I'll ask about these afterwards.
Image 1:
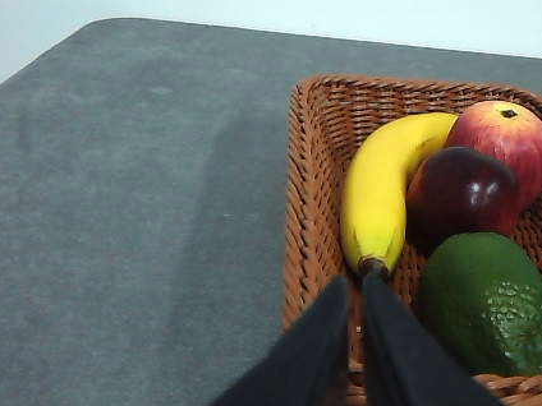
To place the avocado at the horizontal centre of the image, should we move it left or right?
left

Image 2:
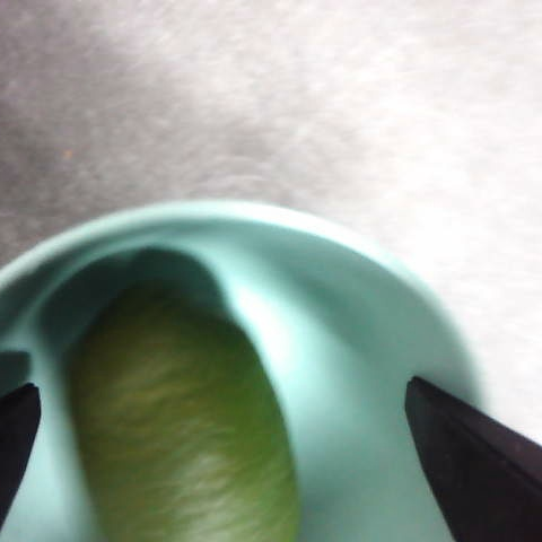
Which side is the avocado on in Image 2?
left

